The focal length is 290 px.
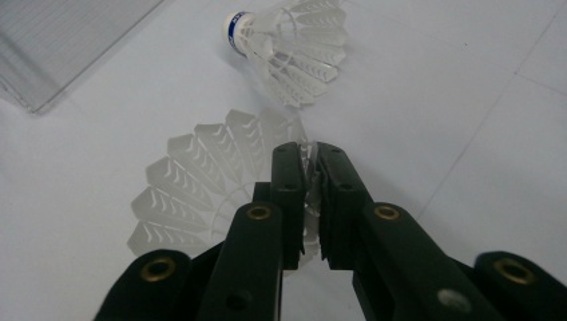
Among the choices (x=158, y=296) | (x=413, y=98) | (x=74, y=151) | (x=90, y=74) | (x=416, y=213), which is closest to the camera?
(x=158, y=296)

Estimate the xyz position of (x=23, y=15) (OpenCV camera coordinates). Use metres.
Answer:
(-0.231, -0.129, 0.257)

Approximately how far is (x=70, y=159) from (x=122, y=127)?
40mm

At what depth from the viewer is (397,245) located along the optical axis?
2.43 inches

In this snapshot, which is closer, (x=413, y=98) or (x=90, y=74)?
(x=413, y=98)

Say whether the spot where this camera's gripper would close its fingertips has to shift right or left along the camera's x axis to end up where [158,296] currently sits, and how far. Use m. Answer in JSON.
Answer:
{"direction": "left", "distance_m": 0.031}

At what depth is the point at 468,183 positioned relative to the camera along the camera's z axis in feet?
0.496

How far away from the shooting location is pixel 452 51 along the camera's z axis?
0.183m

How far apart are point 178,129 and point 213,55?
62 mm

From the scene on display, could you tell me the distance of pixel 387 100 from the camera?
17.6cm

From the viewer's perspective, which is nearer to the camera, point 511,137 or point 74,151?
point 511,137

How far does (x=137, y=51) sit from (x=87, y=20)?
65 millimetres

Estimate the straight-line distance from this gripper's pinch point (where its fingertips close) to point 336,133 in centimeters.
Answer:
6.9

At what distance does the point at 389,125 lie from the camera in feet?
0.558

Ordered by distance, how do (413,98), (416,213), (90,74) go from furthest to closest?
(90,74) → (413,98) → (416,213)

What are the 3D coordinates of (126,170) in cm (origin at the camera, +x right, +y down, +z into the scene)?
(-10.0, 0.7, 18.5)

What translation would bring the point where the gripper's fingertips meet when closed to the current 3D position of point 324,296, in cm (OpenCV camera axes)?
(1.1, 6.0, 2.9)

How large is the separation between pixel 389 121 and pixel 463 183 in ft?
0.169

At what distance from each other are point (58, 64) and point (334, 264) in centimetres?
26.5

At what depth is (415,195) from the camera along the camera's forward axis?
153 millimetres

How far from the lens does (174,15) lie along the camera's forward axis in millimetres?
232

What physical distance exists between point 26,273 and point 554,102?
1.041 ft

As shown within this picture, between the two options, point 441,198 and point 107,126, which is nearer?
point 441,198

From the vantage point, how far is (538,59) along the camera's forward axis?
172 millimetres

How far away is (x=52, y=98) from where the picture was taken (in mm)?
217

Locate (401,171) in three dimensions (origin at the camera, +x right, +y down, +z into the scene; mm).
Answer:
(65, 6, 159)

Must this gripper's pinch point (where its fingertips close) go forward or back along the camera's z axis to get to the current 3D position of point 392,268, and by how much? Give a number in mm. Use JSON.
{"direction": "back", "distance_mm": 56}
